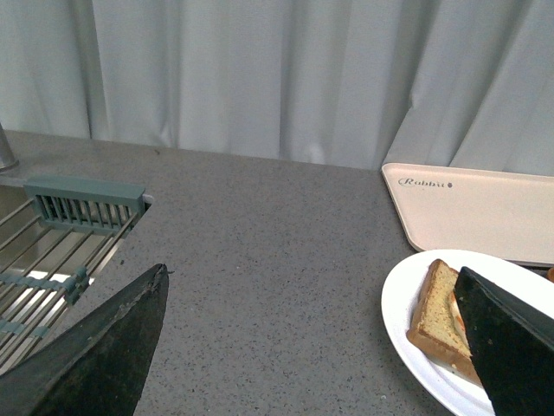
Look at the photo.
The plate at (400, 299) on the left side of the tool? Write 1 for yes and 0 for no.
0
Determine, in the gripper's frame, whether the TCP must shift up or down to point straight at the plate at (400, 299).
Move down.
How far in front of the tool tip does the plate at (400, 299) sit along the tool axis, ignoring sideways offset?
About 0.189 metres along the axis.
